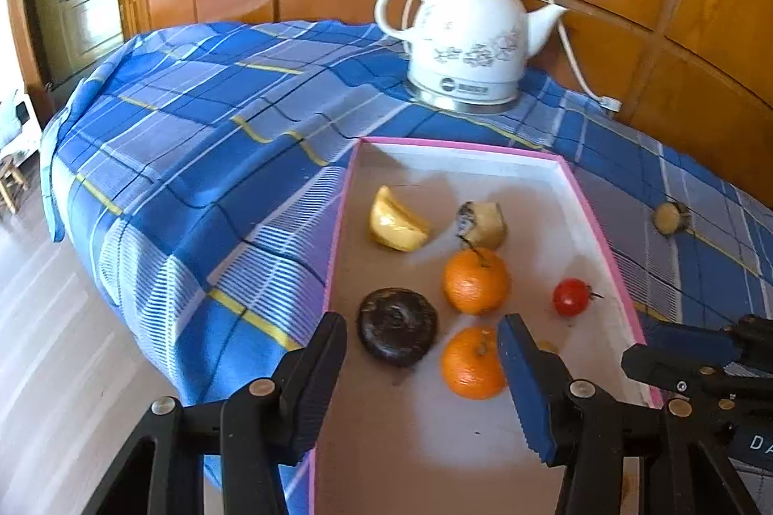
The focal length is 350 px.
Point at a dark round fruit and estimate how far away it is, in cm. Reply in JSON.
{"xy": [396, 320], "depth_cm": 18.1}
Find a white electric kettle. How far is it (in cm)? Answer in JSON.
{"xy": [472, 38], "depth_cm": 34.4}
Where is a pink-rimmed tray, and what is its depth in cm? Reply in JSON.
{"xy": [421, 476], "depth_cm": 14.4}
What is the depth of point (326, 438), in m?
0.151
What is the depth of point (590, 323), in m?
0.217
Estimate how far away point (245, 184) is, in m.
0.249
